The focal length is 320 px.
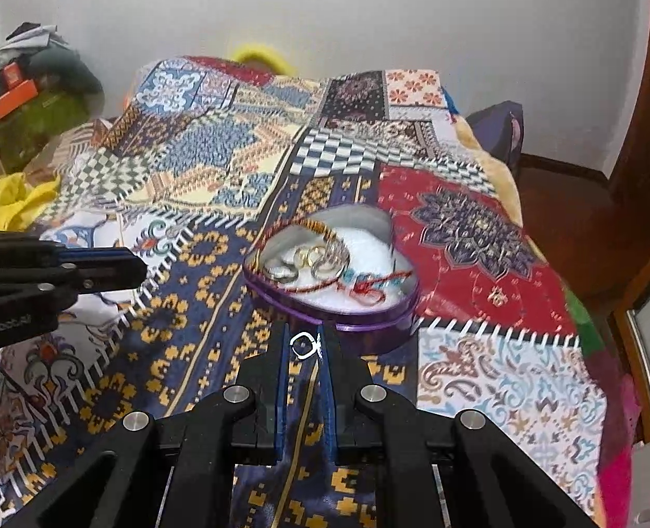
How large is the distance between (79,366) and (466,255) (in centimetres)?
27.3

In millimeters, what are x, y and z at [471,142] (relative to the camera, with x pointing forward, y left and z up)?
(541, -286, 228)

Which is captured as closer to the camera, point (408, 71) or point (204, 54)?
point (408, 71)

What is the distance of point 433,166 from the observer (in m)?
0.395

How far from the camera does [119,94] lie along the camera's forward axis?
127.9 cm

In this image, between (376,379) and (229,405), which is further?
(376,379)

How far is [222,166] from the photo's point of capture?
0.321 m

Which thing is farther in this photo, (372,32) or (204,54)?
(204,54)

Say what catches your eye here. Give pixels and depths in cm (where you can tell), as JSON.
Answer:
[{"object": "small silver open-loop ring", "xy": [304, 345]}, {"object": "red cord bracelet", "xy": [370, 285]}, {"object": "tin", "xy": [334, 272], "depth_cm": 18.9}]

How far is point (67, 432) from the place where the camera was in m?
0.121

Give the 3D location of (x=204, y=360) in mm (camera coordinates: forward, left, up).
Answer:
(171, 69, -57)

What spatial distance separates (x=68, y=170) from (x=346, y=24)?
1187 mm

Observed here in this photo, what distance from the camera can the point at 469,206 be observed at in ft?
0.869

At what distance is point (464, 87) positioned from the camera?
3.989ft

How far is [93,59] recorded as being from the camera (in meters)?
1.100

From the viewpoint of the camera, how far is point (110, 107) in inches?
52.32

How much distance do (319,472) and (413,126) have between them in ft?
1.943

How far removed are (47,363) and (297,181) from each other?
0.859ft
